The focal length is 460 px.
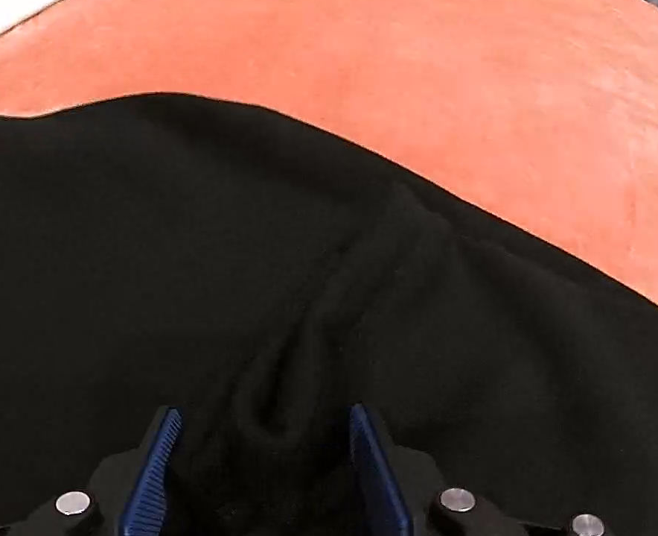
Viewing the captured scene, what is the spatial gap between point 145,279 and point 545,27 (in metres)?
0.574

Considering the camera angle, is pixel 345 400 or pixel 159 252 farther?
pixel 159 252

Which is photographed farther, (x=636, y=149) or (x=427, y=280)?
(x=636, y=149)

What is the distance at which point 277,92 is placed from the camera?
30.2 centimetres

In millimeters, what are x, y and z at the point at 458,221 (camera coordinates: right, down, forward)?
(58, -21, 201)

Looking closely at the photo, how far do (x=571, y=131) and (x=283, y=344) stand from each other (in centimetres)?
28.1

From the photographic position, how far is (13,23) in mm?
471

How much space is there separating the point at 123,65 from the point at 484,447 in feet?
1.258

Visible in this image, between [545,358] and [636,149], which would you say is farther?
[636,149]

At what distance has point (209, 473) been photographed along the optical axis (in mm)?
120

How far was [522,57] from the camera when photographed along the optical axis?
0.396m

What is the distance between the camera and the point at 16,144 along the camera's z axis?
212 mm

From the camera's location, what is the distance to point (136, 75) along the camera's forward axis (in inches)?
12.86

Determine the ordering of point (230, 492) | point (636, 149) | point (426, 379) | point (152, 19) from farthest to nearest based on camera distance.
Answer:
point (152, 19), point (636, 149), point (426, 379), point (230, 492)

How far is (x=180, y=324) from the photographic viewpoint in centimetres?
15.3

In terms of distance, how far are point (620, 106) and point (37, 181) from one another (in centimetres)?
46.7

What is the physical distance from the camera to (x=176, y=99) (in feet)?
0.762

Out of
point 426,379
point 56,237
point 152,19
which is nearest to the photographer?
point 426,379

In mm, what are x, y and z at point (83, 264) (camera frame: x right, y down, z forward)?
(-98, -3, 168)

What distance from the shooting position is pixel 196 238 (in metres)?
0.180

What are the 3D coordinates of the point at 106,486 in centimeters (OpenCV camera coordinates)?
(-4.3, 4.3, 7.7)

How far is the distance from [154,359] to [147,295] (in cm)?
2.8

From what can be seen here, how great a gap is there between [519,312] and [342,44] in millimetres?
296
